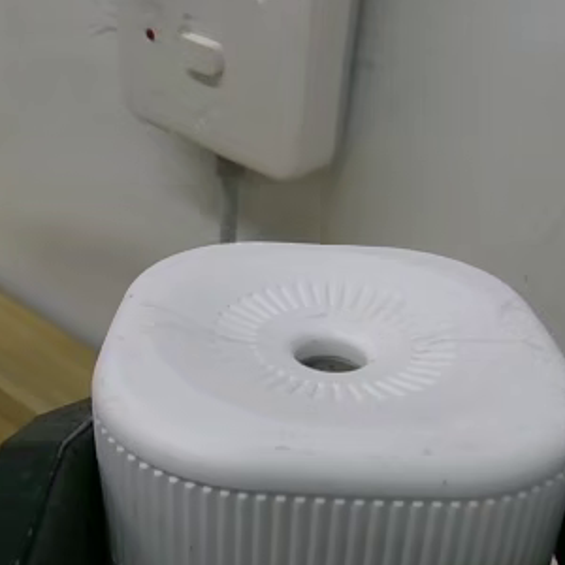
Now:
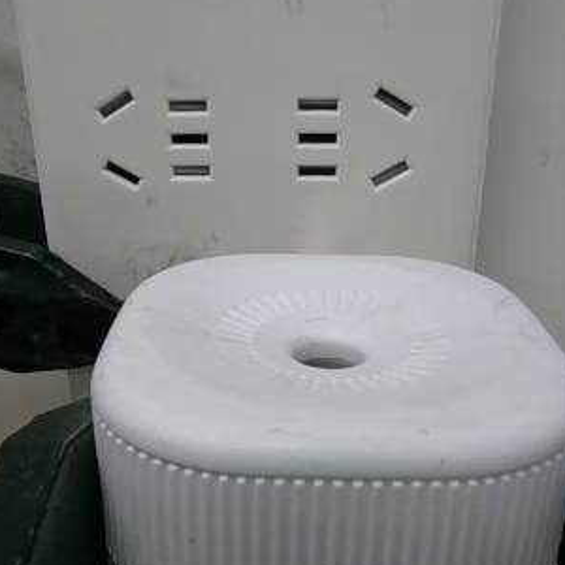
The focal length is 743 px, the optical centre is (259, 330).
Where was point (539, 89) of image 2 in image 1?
out of view
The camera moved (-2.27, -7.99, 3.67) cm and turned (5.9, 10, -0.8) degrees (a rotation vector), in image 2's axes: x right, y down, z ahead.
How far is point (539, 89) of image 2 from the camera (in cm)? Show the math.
Match in image 1: out of view, so can't triangulate
Depth ~ 15.0 cm
